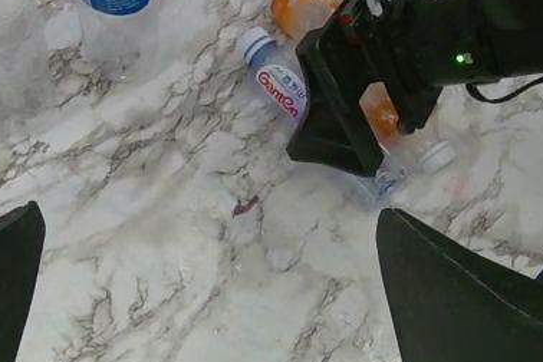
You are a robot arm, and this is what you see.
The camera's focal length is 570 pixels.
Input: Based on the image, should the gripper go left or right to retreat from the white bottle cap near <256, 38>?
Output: left
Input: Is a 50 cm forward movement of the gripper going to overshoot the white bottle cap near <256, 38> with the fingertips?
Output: yes
